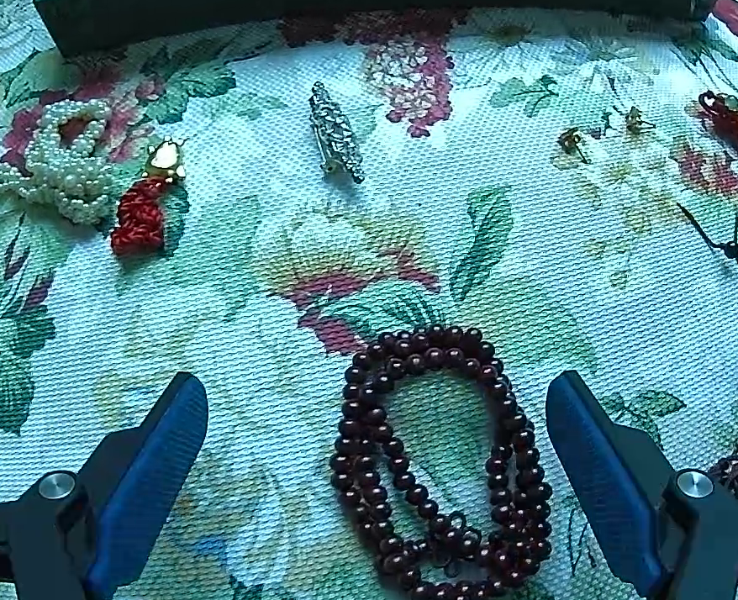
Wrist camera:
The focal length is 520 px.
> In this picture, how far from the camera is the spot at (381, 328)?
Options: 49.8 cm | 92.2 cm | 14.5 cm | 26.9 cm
14.5 cm
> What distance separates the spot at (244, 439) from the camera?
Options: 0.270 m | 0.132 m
0.132 m
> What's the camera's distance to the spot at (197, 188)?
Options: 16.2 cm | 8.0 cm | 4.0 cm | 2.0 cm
16.2 cm
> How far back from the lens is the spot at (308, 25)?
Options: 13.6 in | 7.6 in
7.6 in
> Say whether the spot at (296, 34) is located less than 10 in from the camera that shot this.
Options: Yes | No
Yes
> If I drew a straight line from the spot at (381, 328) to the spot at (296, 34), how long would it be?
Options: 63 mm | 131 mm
131 mm
